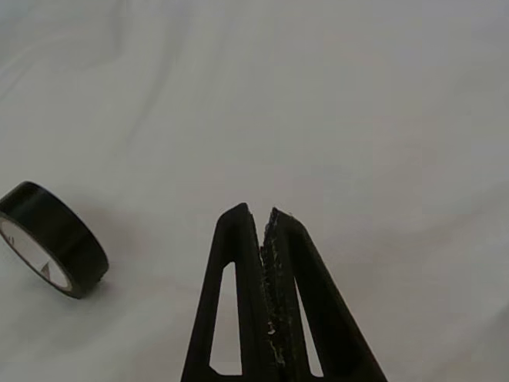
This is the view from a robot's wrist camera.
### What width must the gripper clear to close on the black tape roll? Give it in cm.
5.5 cm.

